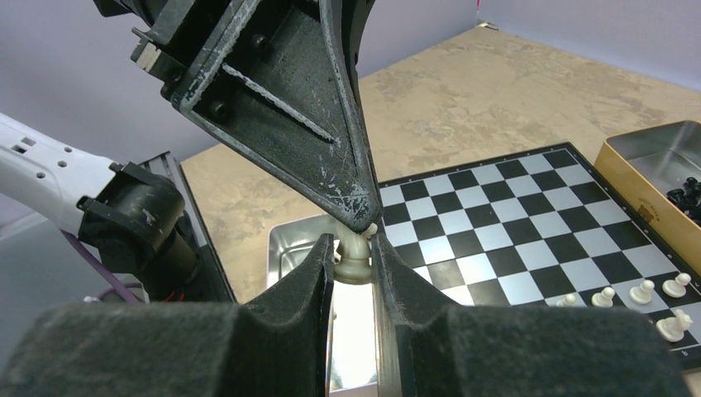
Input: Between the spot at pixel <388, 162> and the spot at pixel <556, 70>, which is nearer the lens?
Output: The spot at pixel <388, 162>.
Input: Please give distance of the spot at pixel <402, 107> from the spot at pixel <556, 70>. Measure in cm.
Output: 27.9 centimeters.
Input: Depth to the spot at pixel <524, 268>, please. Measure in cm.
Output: 35.5 centimeters.
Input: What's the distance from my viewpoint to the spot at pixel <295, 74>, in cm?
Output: 13.6 centimeters.
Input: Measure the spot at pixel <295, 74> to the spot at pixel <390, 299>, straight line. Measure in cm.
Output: 9.5 centimeters.
